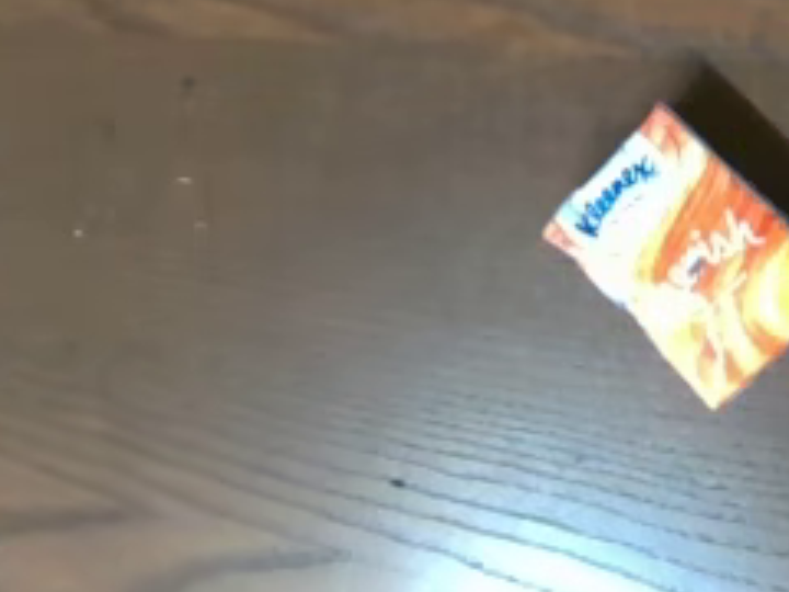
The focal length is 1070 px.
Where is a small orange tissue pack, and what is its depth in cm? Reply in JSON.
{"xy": [675, 235], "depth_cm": 29.5}
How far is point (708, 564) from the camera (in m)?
0.331
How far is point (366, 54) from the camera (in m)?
0.362
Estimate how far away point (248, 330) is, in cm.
38.7
